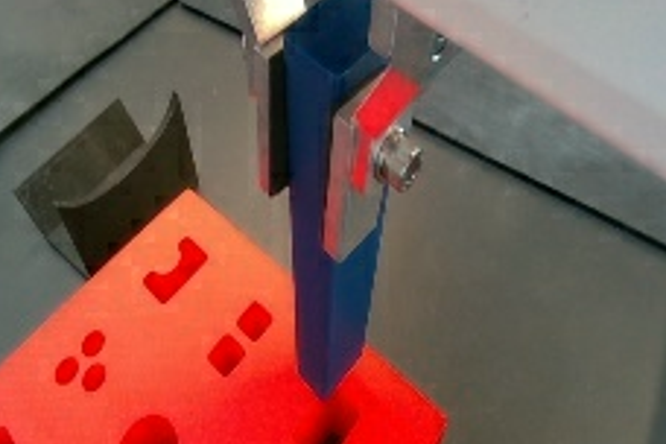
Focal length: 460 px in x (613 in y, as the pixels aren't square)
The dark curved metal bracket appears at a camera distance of 440 mm.
